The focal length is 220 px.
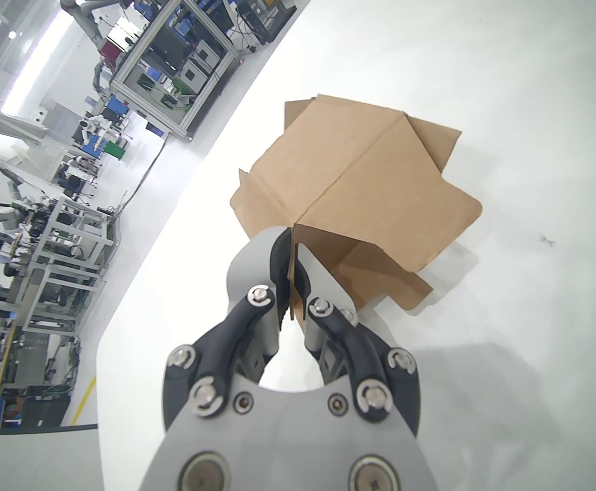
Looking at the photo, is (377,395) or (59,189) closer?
(377,395)

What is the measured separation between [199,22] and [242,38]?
20.73 inches

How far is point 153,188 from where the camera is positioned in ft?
9.557

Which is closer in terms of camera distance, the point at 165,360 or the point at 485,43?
the point at 485,43

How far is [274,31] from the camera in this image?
7.223 ft

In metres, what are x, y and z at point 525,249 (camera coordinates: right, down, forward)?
(0.125, 0.001, 0.110)

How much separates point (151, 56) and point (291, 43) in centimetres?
323.6

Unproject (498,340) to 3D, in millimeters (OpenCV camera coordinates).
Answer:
(104, 46, 104)

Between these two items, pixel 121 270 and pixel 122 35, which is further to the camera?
pixel 122 35

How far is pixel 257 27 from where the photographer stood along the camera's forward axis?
2.163m

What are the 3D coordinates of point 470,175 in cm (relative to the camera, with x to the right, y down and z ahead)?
(11.8, -4.8, 14.0)

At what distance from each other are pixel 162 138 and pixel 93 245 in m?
1.996

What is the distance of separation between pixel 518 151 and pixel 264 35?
3046 millimetres

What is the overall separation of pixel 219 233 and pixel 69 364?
4071 mm

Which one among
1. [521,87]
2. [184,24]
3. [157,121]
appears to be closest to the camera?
[521,87]

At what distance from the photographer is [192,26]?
2.705 m

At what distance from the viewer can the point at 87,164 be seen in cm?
618.1

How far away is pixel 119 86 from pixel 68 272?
248.7 centimetres

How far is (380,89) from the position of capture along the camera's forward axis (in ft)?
0.707

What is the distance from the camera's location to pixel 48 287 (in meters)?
3.159

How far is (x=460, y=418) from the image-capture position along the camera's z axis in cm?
10.2

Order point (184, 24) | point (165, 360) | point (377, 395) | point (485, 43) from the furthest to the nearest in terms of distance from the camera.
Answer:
point (184, 24) > point (165, 360) > point (485, 43) > point (377, 395)

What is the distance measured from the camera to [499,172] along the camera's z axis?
5.09 inches
